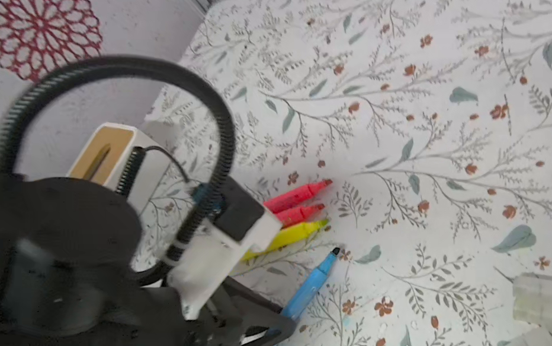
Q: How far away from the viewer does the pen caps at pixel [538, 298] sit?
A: Somewhere near 233mm.
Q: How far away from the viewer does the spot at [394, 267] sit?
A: Somewhere near 333mm.
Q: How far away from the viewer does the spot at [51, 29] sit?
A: Somewhere near 775mm.
